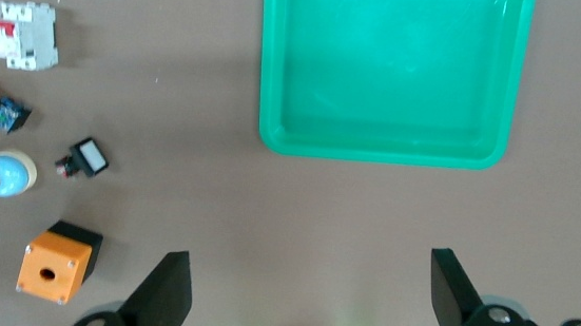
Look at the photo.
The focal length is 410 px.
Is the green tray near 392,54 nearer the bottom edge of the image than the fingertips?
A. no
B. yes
A
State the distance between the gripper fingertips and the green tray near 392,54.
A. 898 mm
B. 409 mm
B
